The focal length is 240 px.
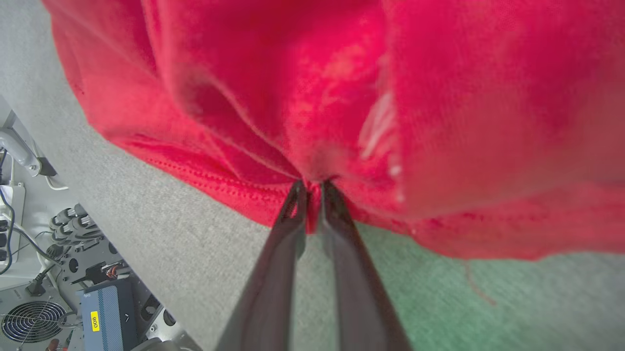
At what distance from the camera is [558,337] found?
65mm
